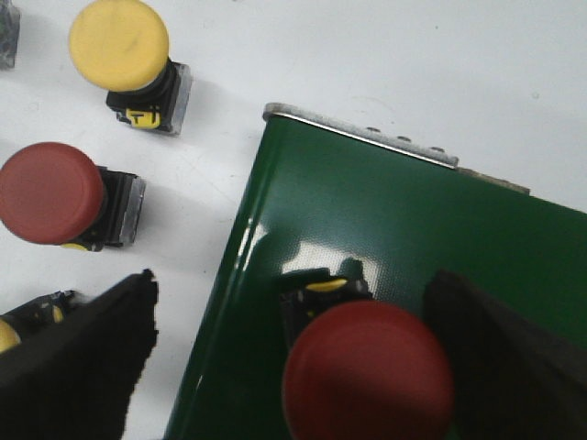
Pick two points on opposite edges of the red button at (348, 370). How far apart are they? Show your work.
True span ≈ 3.4 cm
Edges: (284, 370), (449, 370)
Span in pixels = 449 - 284 = 165 px
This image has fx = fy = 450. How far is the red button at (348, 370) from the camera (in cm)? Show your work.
Distance from the camera = focal length × true span / span in pixels = 450 × 3.4 / 165 = 9.3 cm
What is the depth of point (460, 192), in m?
0.182
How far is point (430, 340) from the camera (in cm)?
9.5
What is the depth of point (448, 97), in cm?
26.2
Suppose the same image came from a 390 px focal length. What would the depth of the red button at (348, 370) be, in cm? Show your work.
Distance from the camera = focal length × true span / span in pixels = 390 × 3.4 / 165 = 8.0 cm
